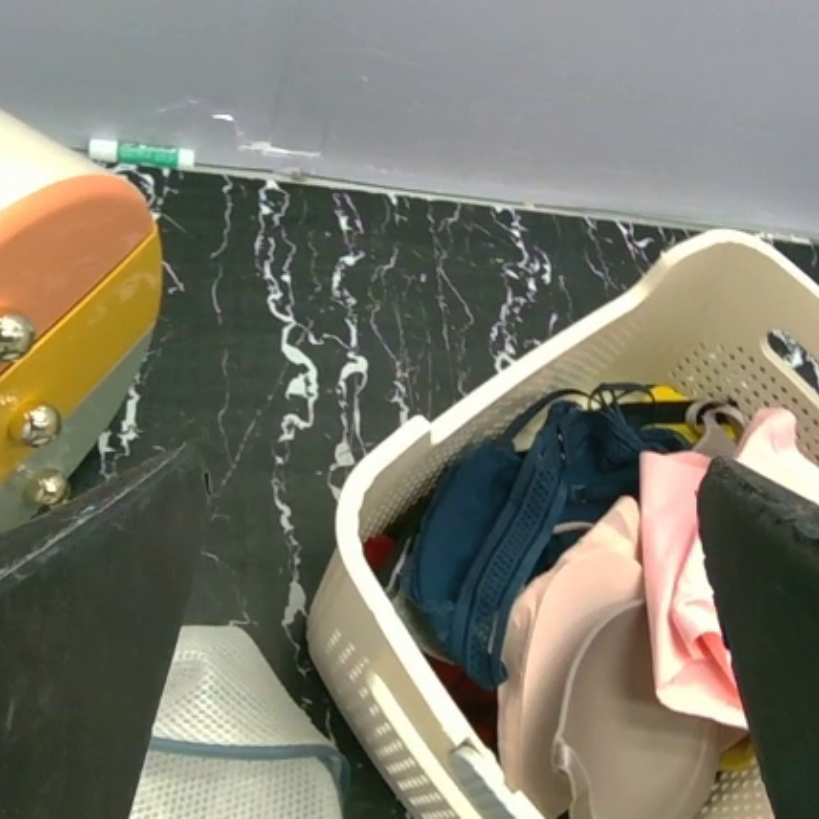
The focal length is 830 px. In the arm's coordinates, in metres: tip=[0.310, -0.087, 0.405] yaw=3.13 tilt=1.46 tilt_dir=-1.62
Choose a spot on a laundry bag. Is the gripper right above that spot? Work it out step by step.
Laundry bag: at (240, 762)
Spot straight below the gripper: (241, 745)
Error right in the picture ~ 0.001 m
Error up in the picture ~ -0.007 m
Picture right, in the arm's axes = (cos(yaw), sin(yaw)) = (cos(3.13), sin(3.13)) = (-1.000, 0.012)
Picture up, in the arm's axes = (-sin(yaw), cos(yaw)) = (-0.012, -1.000)
Move = error right * picture right + error up * picture up = 0.001 * (-1.000, 0.012) + (-0.007) * (-0.012, -1.000) = (-0.001, 0.007) m
New position = tip + move = (0.310, -0.087) + (-0.001, 0.007) = (0.309, -0.080) m
Length of the move = sqrt((-0.001)**2 + 0.007**2) = 0.007 m
Lined up (within 0.02 m)? 0.007 < 0.02, so yes
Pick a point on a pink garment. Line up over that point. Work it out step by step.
Pink garment: at (697, 689)
Spot straight below the gripper: (241, 745)
Error right in the picture ~ 0.222 m
Error up in the picture ~ 0.030 m
Picture right, in the arm's axes = (cos(yaw), sin(yaw)) = (cos(3.13), sin(3.13)) = (-1.000, 0.012)
Picture up, in the arm's axes = (-sin(yaw), cos(yaw)) = (-0.012, -1.000)
Move = error right * picture right + error up * picture up = 0.222 * (-1.000, 0.012) + 0.030 * (-0.012, -1.000) = (-0.222, -0.027) m
New position = tip + move = (0.310, -0.087) + (-0.222, -0.027) = (0.088, -0.114) m
Length of the move = sqrt((-0.222)**2 + (-0.027)**2) = 0.224 m
Lined up before the move (within 0.02 m)? 0.224 >= 0.02, so no
